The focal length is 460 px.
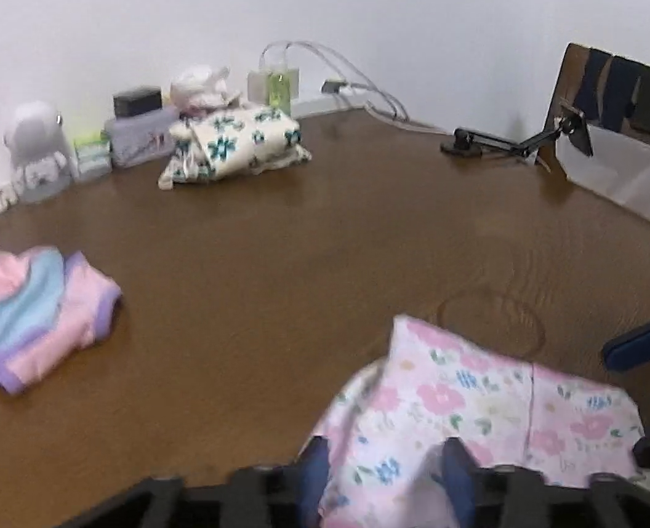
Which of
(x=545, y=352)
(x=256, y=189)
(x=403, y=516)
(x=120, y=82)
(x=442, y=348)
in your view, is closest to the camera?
(x=403, y=516)

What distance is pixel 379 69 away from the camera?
84.9 centimetres

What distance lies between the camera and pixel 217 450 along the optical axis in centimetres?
22.3

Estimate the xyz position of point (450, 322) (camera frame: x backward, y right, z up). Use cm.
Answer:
(-30.5, 8.7, -4.0)

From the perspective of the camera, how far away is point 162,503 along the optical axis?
7.7cm

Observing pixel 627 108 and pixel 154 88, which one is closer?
pixel 154 88

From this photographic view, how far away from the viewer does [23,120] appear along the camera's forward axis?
481 millimetres

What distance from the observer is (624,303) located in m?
0.321

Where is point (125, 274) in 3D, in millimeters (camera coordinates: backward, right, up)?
(-365, -172, -5)

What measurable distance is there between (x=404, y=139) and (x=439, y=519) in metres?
0.587

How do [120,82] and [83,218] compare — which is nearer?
[83,218]

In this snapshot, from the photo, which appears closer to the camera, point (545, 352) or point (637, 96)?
point (545, 352)

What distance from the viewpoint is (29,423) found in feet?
0.767

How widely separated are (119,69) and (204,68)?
13.2cm

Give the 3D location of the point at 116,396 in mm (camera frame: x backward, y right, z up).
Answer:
(-255, -133, -77)

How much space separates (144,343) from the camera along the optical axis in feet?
0.963

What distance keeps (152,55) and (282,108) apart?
0.225 m

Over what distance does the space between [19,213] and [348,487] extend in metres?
0.574

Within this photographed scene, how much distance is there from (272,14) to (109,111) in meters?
0.301

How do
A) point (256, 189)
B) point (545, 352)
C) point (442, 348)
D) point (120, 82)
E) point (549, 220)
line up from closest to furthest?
point (442, 348), point (545, 352), point (549, 220), point (256, 189), point (120, 82)

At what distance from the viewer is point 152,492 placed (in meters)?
0.081

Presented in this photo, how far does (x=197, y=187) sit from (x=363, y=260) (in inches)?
9.57

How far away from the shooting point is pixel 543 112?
48.19 inches
